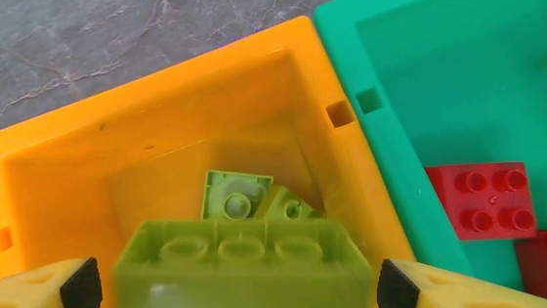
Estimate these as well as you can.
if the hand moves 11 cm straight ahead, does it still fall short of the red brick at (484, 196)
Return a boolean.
False
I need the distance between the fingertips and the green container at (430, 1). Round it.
Straight-line range from the fingertips to the green container at (430, 1): 10 cm.
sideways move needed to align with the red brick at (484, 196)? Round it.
The side offset from the fingertips to the red brick at (484, 196) works out to 10 cm to the right.
